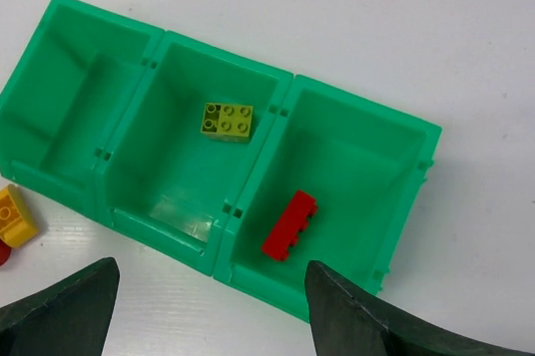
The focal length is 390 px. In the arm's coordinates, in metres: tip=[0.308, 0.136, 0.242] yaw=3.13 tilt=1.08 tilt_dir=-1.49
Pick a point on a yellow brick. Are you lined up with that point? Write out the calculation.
Yellow brick: pixel (12, 221)
Going straight down, the gripper lands at: (259, 286)
Gap right in the image ≈ -0.248 m
Gap up in the image ≈ 0.065 m
Image right, in the arm's axes = (cos(yaw), sin(yaw)) = (cos(3.13), sin(3.13)) = (-1.000, 0.012)
Image up, in the arm's axes = (-sin(yaw), cos(yaw)) = (-0.012, -1.000)
Move = gap right * image right + gap up * image up = -0.248 * (-1.000, 0.012) + 0.065 * (-0.012, -1.000) = (0.247, -0.068) m
Goal = tip + move = (0.308, 0.136) + (0.247, -0.068) = (0.555, 0.068) m
Distance to move = sqrt(0.247^2 + (-0.068)^2) = 0.256 m
Lined up (within 0.02 m)? 0.256 >= 0.02, so no
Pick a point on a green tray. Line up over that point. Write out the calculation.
Green tray: pixel (94, 120)
Going straight down, the gripper lands at: (259, 286)
Gap right in the image ≈ -0.176 m
Gap up in the image ≈ 0.177 m
Image right, in the arm's axes = (cos(yaw), sin(yaw)) = (cos(3.13), sin(3.13)) = (-1.000, 0.012)
Image up, in the arm's axes = (-sin(yaw), cos(yaw)) = (-0.012, -1.000)
Move = gap right * image right + gap up * image up = -0.176 * (-1.000, 0.012) + 0.177 * (-0.012, -1.000) = (0.174, -0.179) m
Goal = tip + move = (0.308, 0.136) + (0.174, -0.179) = (0.482, -0.043) m
Distance to move = sqrt(0.174^2 + (-0.179)^2) = 0.250 m
Lined up before moving (within 0.02 m)? 0.250 >= 0.02, so no
